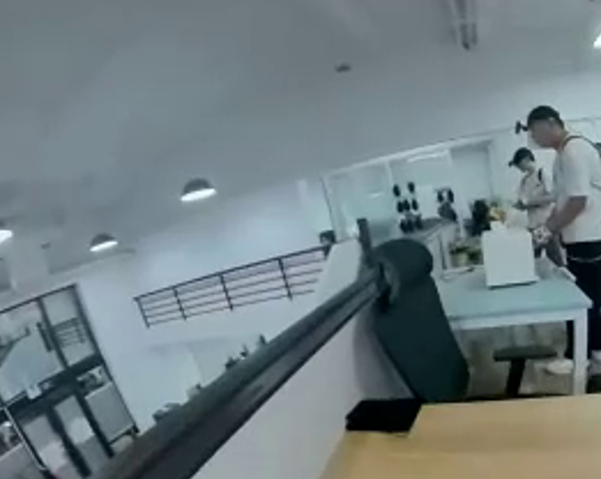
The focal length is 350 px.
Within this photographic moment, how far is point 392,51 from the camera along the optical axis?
4.815 m

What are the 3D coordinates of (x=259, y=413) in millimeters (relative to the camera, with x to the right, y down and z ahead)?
(-76, 274, 518)

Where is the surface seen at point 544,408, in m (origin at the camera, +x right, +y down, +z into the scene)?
(0.536, 0.348, 0.579)

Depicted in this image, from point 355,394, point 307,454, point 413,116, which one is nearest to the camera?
point 307,454

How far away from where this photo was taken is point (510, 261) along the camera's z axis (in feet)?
5.209

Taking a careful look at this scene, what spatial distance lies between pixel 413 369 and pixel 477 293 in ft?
3.162

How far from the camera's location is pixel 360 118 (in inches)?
213.23

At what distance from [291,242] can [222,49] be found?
320.5cm

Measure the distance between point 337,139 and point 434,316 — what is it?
190.72 inches

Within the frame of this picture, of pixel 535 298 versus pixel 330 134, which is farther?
pixel 330 134

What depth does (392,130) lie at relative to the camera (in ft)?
17.390

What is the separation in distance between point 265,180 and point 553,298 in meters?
5.203

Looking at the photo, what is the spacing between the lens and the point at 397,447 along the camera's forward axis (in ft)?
2.038

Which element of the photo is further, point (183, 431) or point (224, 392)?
point (224, 392)

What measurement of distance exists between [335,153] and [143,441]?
5.534 meters

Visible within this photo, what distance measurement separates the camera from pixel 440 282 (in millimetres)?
2090

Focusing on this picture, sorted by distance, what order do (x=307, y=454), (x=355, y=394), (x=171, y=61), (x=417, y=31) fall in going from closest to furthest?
(x=307, y=454) < (x=355, y=394) < (x=171, y=61) < (x=417, y=31)

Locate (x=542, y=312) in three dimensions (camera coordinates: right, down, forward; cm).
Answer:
(99.4, 25.0, 120.5)

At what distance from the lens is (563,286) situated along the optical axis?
138.1cm

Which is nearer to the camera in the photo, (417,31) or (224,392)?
(224,392)

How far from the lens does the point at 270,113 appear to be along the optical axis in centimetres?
576.7

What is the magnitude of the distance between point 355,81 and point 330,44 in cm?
104.5

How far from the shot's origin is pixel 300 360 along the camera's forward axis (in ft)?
2.146
